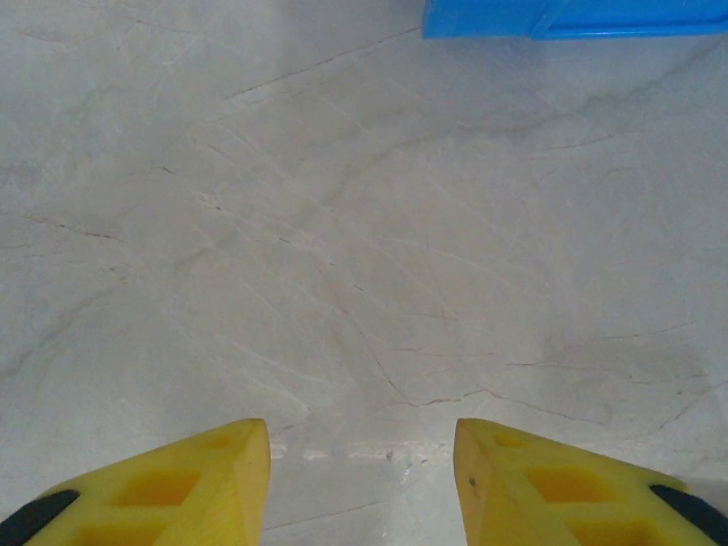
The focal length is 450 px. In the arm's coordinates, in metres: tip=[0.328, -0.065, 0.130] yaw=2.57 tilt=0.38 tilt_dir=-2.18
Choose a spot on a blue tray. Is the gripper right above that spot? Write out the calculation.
Blue tray: at (542, 19)
Where the gripper would land: (355, 332)
Offset right in the picture ≈ 0.061 m
Offset up in the picture ≈ 0.114 m
Picture right, in the arm's axes = (cos(yaw), sin(yaw)) = (cos(2.57), sin(2.57)) = (-0.841, 0.541)
Picture up, in the arm's axes = (-sin(yaw), cos(yaw)) = (-0.541, -0.841)
Move = offset right × picture right + offset up × picture up = 0.061 × (-0.841, 0.541) + 0.114 × (-0.541, -0.841) = (-0.113, -0.063) m
Goal = tip + move = (0.328, -0.065) + (-0.113, -0.063) = (0.215, -0.128) m
Length of the move = √((-0.113)² + (-0.063)²) = 0.129 m
Lined up (within 0.02 m)? 0.129 ≥ 0.02, so no
